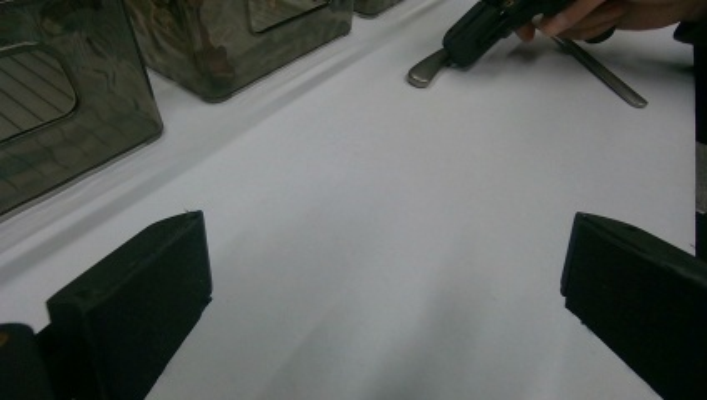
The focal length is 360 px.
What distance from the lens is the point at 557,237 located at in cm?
17.9

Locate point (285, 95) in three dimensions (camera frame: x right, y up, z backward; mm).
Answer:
(-44, 68, -235)

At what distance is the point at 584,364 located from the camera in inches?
5.41

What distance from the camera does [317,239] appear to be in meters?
0.16

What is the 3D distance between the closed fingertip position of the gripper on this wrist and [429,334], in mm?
55

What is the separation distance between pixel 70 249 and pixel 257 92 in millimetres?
136

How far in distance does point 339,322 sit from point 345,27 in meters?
0.24

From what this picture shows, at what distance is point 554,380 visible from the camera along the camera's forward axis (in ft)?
0.43

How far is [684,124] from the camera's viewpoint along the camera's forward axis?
261mm

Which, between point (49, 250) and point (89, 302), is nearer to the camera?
point (89, 302)

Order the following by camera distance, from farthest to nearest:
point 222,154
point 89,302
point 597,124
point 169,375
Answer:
point 597,124 > point 222,154 > point 169,375 > point 89,302

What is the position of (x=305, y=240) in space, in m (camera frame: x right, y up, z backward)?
(-0.021, -0.018, -0.163)

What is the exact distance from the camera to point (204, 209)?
169 millimetres

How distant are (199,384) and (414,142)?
0.533ft

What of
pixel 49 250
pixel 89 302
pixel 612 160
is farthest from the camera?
pixel 612 160

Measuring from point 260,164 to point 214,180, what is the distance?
2.5 centimetres

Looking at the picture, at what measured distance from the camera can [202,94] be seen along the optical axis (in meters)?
0.22

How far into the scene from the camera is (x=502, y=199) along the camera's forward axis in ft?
0.63

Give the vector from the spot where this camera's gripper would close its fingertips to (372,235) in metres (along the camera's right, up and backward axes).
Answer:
(-0.001, -0.009, -0.055)

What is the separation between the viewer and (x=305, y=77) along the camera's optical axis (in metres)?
0.25

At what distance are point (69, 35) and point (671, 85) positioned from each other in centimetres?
41.0

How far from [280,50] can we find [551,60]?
0.23 m

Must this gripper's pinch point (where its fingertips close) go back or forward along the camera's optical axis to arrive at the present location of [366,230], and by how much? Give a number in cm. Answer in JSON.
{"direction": "forward", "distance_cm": 5.7}

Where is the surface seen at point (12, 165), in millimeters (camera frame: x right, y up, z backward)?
(-138, 14, -146)

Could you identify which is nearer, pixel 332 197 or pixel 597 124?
pixel 332 197

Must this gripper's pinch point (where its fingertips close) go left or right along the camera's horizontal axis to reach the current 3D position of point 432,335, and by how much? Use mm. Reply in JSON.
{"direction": "right", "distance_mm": 21}

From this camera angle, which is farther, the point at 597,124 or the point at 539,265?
the point at 597,124
